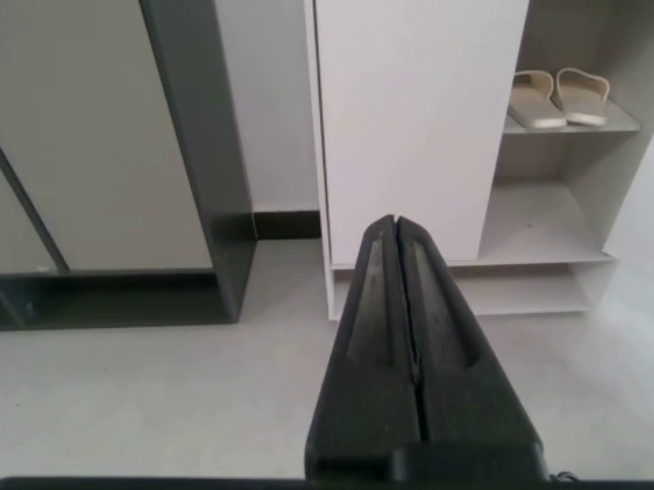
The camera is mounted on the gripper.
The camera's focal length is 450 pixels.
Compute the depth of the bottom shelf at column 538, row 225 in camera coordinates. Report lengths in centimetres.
77.6 centimetres
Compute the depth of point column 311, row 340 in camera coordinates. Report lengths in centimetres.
79.0 centimetres
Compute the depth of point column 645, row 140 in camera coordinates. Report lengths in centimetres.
60.8 centimetres
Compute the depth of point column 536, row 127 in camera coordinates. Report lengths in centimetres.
62.5 centimetres
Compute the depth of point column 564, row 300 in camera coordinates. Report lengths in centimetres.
77.5 centimetres
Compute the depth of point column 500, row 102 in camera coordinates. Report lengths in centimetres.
55.8 centimetres
